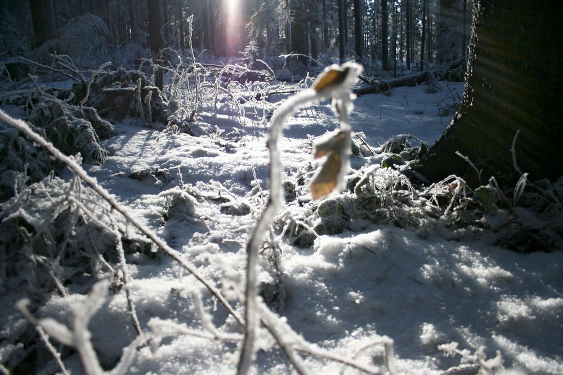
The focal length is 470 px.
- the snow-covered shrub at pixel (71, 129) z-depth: 375 cm.
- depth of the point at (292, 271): 261 cm.
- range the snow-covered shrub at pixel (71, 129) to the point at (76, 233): 143 cm.
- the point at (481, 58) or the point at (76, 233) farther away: The point at (481, 58).
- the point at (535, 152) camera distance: 295 cm.
